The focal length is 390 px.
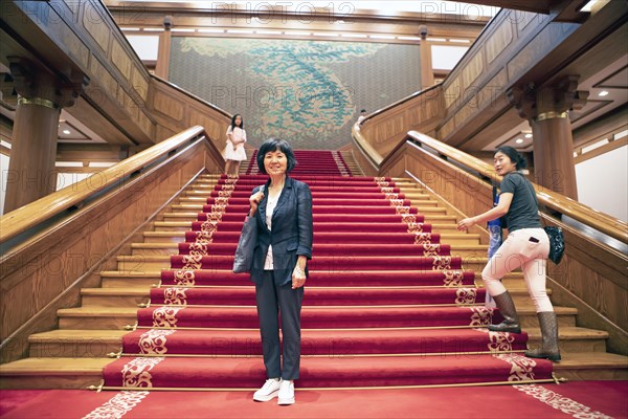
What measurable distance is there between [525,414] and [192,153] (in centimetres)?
525

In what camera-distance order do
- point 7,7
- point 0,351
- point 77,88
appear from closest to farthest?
point 0,351 < point 7,7 < point 77,88

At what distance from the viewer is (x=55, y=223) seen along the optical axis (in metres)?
2.71

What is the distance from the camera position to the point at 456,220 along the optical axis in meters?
4.72

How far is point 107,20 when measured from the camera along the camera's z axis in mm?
7297

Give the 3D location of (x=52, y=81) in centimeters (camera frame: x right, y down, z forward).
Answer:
(-384, -189, 580)

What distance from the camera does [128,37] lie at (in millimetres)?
12117

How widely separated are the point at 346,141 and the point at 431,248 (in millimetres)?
8568

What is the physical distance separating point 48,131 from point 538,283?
21.0ft

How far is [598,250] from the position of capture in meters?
2.82

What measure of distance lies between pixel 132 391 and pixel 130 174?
6.98 feet

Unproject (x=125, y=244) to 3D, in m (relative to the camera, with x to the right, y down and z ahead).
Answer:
(-1.75, 0.33, 3.66)

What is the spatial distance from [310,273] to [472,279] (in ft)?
4.54

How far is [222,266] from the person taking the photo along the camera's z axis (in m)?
3.45

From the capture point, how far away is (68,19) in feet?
18.8

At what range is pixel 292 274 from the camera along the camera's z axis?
2.07 metres

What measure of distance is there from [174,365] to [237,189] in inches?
137

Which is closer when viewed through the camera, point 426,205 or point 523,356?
point 523,356

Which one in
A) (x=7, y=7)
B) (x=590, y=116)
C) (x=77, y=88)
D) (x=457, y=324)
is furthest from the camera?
(x=590, y=116)

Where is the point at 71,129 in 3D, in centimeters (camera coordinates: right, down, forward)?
(-543, -179, 883)

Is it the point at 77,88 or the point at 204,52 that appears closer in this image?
the point at 77,88

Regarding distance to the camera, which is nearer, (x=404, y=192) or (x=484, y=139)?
(x=404, y=192)

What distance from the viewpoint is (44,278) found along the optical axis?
2.62m
